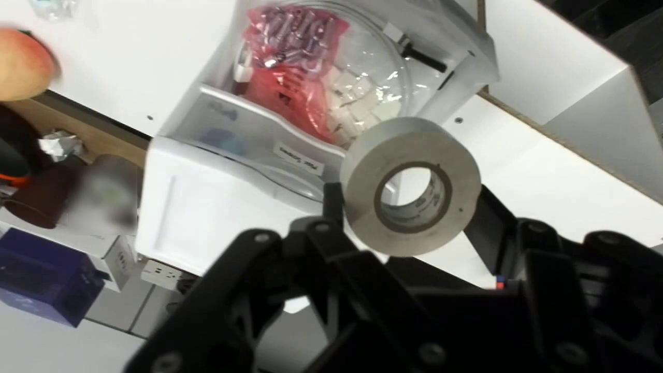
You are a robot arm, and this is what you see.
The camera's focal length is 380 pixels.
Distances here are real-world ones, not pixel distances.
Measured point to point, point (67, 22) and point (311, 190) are 34.5 centimeters apart.
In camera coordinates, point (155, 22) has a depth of 36.9 centimeters.
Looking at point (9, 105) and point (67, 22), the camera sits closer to point (67, 22).
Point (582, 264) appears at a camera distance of 11.4 centimeters.
